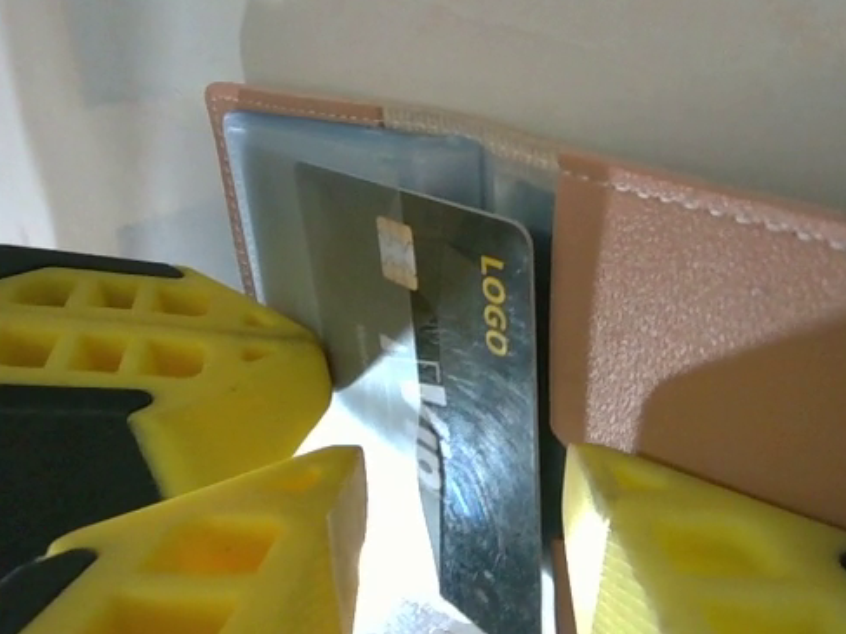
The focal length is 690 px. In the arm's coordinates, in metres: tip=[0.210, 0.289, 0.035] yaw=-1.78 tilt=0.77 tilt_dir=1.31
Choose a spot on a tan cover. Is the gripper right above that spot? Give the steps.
Tan cover: at (813, 360)
Spot straight below the gripper: (524, 435)
Offset right in the image ≈ 0.034 m
Offset up in the image ≈ 0.031 m
Image right, in the arm's axes = (cos(yaw), sin(yaw)) = (cos(-1.78), sin(-1.78)) = (-0.208, -0.978)
Image up, in the arm's axes = (-sin(yaw), cos(yaw)) = (0.978, -0.208)
Move = offset right × image right + offset up × image up = 0.034 × (-0.208, -0.978) + 0.031 × (0.978, -0.208) = (0.023, -0.040) m
Target = tip + move = (0.210, 0.289) + (0.023, -0.040) = (0.233, 0.249) m
Length of the move = √(0.023² + (-0.040)²) = 0.046 m
Lined up (within 0.02 m)? 0.046 ≥ 0.02, so no
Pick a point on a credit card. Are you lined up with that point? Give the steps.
Credit card: at (423, 278)
Spot straight below the gripper: (524, 435)
Offset right in the image ≈ -0.021 m
Offset up in the image ≈ 0.019 m
Image right, in the arm's axes = (cos(yaw), sin(yaw)) = (cos(-1.78), sin(-1.78)) = (-0.208, -0.978)
Image up, in the arm's axes = (-sin(yaw), cos(yaw)) = (0.978, -0.208)
Move = offset right × image right + offset up × image up = -0.021 × (-0.208, -0.978) + 0.019 × (0.978, -0.208) = (0.023, 0.017) m
Target = tip + move = (0.210, 0.289) + (0.023, 0.017) = (0.233, 0.306) m
Length of the move = √(0.023² + 0.017²) = 0.029 m
Lined up (within 0.02 m)? 0.029 ≥ 0.02, so no
